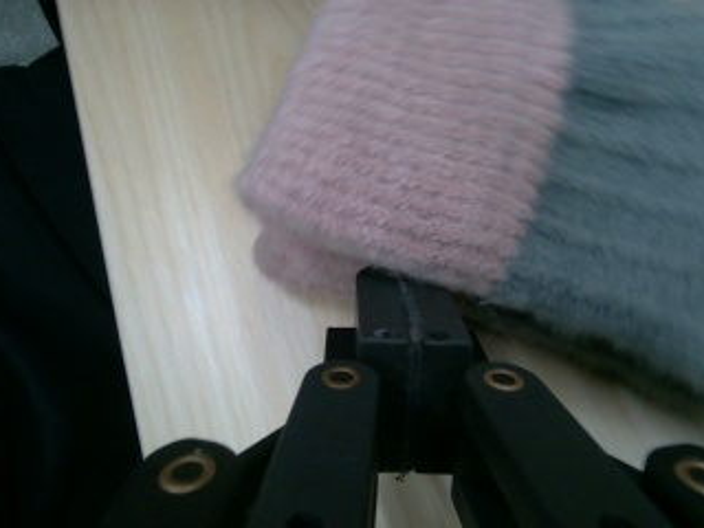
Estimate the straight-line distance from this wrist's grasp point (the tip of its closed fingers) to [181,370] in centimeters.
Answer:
5.5

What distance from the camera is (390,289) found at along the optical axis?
87mm

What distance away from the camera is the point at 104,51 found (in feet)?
0.55

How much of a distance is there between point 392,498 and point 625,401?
56mm

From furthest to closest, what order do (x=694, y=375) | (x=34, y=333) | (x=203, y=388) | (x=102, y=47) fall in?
(x=34, y=333)
(x=102, y=47)
(x=203, y=388)
(x=694, y=375)

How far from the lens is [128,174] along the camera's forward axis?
14.6cm

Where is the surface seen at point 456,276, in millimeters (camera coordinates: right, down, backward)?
(21, 2, -94)

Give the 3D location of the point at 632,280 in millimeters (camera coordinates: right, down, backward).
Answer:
(57, 3, -98)

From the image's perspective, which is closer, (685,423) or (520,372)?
(520,372)

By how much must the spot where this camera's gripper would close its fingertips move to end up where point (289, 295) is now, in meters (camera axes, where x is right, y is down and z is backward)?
(-0.024, 0.002, -0.011)

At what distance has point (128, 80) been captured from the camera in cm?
16.1

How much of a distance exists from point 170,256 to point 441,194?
7.8 centimetres

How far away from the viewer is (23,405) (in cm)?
18.7

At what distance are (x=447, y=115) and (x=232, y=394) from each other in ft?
0.27

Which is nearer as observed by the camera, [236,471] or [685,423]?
[236,471]

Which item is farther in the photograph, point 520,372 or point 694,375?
point 694,375

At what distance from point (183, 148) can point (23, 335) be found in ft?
0.39

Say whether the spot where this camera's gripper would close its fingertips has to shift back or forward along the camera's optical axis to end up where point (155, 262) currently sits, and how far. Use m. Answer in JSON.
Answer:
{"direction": "forward", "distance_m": 0.021}

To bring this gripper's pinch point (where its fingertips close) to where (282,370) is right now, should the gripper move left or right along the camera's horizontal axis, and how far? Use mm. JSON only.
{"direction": "left", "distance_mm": 25}

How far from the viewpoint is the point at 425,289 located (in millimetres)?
86

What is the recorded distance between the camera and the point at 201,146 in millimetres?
146

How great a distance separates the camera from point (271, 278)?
126mm

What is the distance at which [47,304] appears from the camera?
0.671 ft

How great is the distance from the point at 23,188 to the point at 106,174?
0.11 meters

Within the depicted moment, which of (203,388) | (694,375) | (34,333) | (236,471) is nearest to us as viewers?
(236,471)

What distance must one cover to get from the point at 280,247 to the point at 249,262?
1.0 cm

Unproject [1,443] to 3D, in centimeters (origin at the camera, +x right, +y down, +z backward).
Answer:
(-13.4, 6.8, -18.0)
